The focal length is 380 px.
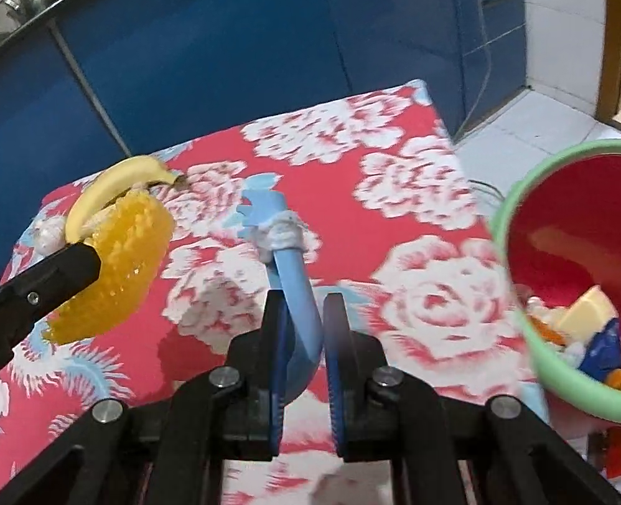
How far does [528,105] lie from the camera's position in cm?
109.3

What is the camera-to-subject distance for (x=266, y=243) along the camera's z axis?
124 millimetres

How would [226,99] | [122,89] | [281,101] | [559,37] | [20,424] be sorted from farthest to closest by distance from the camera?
[559,37]
[281,101]
[226,99]
[122,89]
[20,424]

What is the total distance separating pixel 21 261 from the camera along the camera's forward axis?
40.1cm

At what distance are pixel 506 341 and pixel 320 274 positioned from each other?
0.131 metres

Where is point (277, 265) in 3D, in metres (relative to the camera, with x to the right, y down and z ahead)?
(-0.010, 0.004, 0.121)

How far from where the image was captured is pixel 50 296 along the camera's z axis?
0.408ft

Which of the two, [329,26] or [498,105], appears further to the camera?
[498,105]

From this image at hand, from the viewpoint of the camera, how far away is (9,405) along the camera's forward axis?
0.257 m

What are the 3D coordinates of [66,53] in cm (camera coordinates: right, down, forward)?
(-38.3, -29.7, 44.6)

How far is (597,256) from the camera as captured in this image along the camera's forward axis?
1.146 feet

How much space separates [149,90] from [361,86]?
17.76 inches

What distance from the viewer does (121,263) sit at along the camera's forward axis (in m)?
0.157

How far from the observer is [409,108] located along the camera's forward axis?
0.357 metres

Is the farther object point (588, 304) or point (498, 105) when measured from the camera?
point (498, 105)

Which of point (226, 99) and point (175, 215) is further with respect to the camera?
point (226, 99)

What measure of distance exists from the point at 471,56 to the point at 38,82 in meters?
1.036

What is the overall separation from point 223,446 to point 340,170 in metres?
0.282

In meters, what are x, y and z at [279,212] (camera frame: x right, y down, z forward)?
(-0.010, -0.013, 0.127)

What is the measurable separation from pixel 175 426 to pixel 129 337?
0.796 ft

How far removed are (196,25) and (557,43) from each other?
1.112 metres

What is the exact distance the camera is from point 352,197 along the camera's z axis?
0.990 ft

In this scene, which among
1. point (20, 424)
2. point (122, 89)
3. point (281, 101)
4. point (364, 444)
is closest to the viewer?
point (364, 444)
